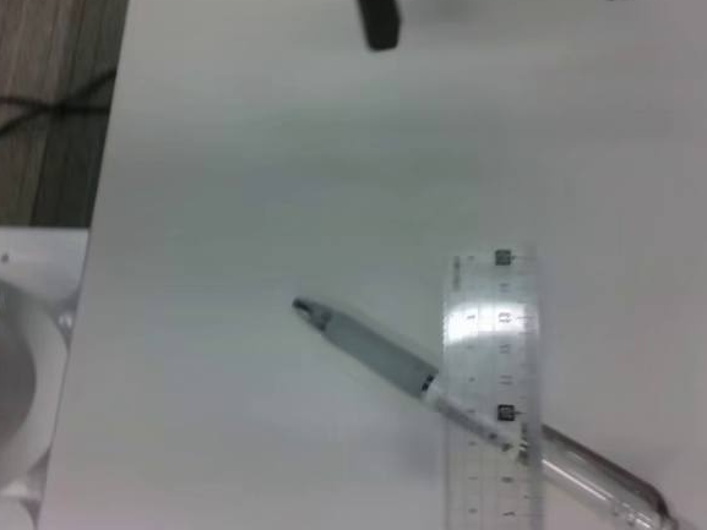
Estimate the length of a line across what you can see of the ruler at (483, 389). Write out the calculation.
Real span ≈ 3.0 cm
Edges: (445, 390), (539, 388)
Span in pixels = √((539 - 445)² + (390 - 388)²) = 94 px
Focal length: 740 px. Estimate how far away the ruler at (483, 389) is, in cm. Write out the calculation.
Distance = focal length × real span / span in pixels = 740 × 3.0 / 94 = 23.6 cm
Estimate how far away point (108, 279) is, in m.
0.280
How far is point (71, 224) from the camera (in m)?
1.133
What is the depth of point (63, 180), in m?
1.158
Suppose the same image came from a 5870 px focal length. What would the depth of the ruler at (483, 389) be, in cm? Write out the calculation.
Distance = focal length × real span / span in pixels = 5870 × 3.0 / 94 = 187.3 cm
